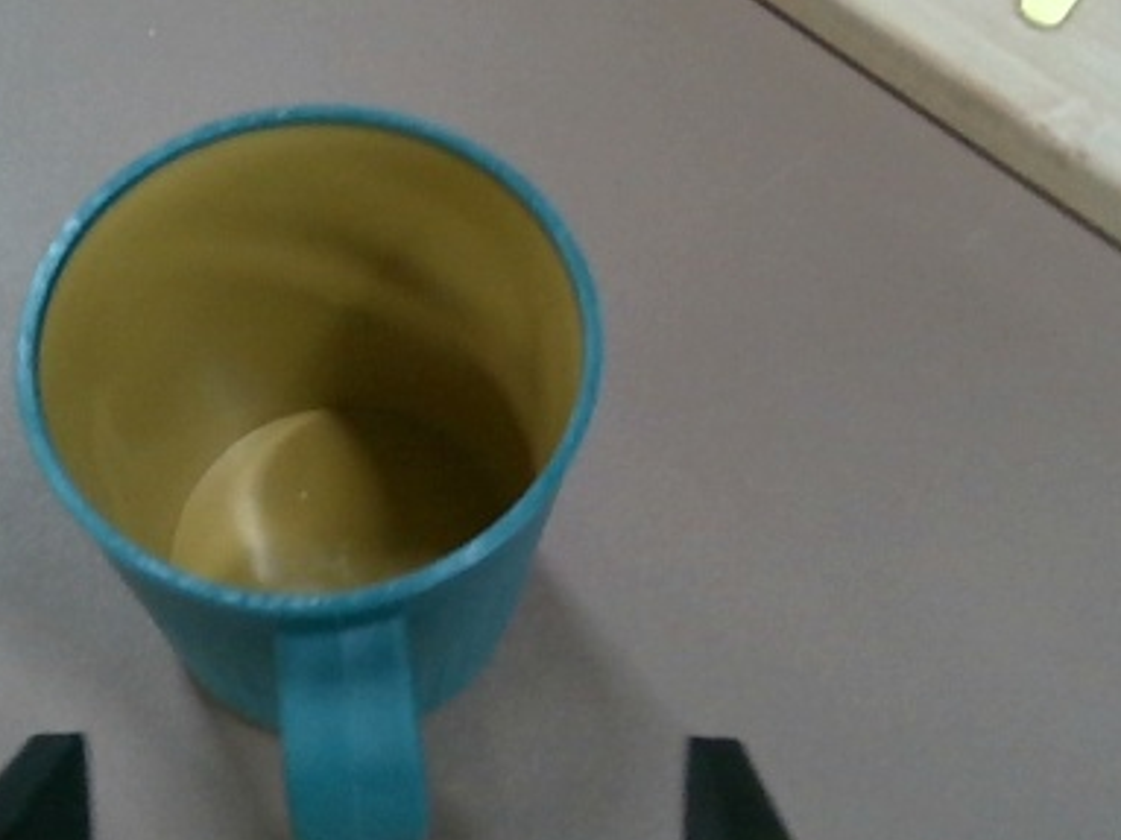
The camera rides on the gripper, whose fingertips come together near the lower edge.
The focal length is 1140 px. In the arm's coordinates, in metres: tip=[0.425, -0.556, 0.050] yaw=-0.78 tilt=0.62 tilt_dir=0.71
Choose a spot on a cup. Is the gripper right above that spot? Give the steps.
Cup: pixel (314, 340)
Where the gripper would land: (385, 813)
Gap right in the picture ~ -0.016 m
Gap up in the picture ~ 0.095 m
Picture right, in the arm's axes = (cos(yaw), sin(yaw)) = (cos(-0.78), sin(-0.78)) = (0.711, -0.703)
Picture up, in the arm's axes = (-sin(yaw), cos(yaw)) = (0.703, 0.711)
Move = gap right * picture right + gap up * picture up = -0.016 * (0.711, -0.703) + 0.095 * (0.703, 0.711) = (0.055, 0.079) m
Target = tip + move = (0.425, -0.556) + (0.055, 0.079) = (0.480, -0.477) m
Length of the move = sqrt(0.055**2 + 0.079**2) = 0.096 m
Lined up (within 0.02 m)? 0.096 >= 0.02, so no
